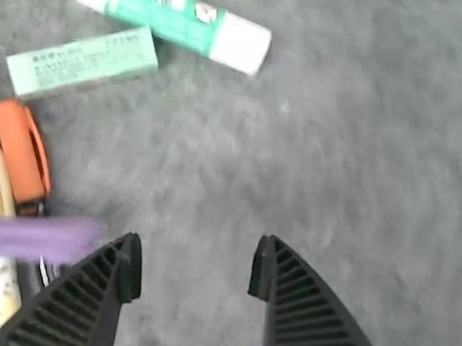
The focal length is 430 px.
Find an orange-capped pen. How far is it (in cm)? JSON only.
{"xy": [20, 138], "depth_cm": 18.0}
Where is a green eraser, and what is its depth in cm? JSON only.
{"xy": [126, 52], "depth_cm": 17.7}
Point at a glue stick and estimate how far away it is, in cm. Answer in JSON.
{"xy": [237, 43], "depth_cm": 17.9}
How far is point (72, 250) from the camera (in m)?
0.171
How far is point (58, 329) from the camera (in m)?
0.091
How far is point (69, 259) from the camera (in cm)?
17.3
